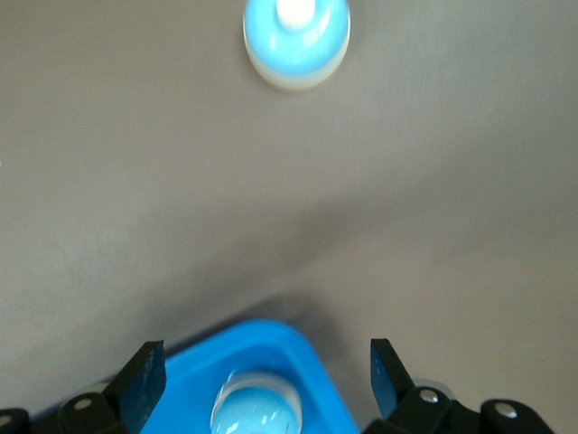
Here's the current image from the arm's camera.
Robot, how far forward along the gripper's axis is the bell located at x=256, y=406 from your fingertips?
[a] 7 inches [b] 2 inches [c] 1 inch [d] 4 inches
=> b
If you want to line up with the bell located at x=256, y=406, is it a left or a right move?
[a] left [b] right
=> a
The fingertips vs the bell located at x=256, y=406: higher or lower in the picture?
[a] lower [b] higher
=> b
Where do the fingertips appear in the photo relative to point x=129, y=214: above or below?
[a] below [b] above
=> a
